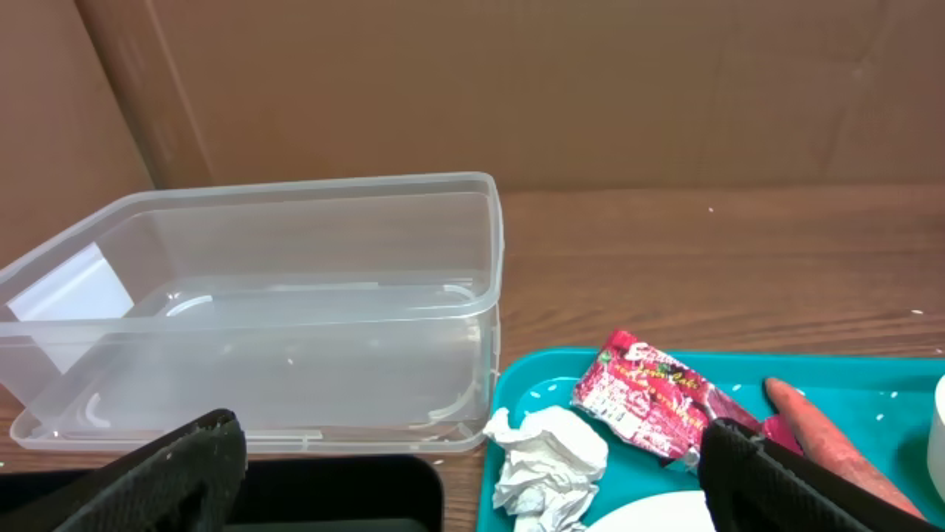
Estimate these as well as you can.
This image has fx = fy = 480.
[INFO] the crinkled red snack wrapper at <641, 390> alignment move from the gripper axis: 10.3 cm right, then 12.4 cm down
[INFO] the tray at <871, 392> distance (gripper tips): 33.1 cm
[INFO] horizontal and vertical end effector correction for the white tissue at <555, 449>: 4.3 cm right, then 12.0 cm down
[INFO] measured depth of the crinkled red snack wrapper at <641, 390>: 29.2 cm
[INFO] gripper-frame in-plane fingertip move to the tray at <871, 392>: 25.4 cm right, then 13.2 cm down
